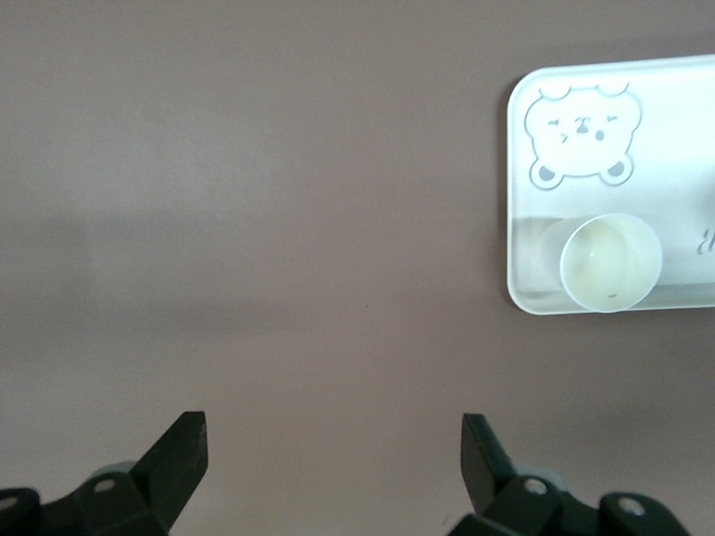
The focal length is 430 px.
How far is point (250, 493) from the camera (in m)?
0.479
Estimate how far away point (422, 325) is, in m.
0.432
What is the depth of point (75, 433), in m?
0.478
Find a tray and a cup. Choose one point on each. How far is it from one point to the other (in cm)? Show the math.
Tray: at (607, 139), depth ≈ 38.7 cm
Cup: at (604, 257), depth ≈ 37.5 cm
Offset across the image ≈ 10.8 cm
Depth offset = 38.7 − 37.5 = 1.2 cm
Distance = √(offset across the image² + depth offset²) = √(10.8² + 1.2²) = 10.9 cm
